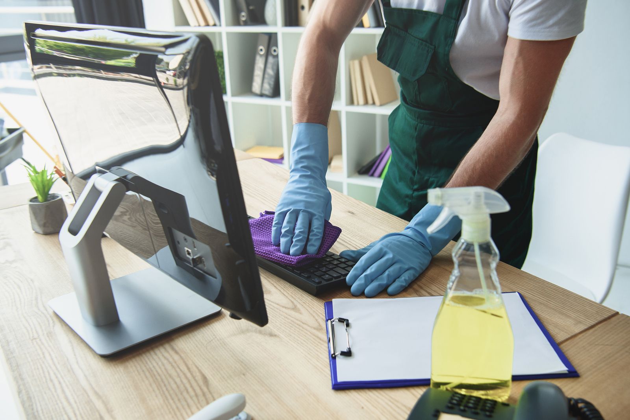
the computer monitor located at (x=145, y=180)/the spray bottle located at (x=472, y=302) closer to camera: spray bottle
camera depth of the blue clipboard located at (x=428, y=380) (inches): 40.0
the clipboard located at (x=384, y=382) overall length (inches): 12.5
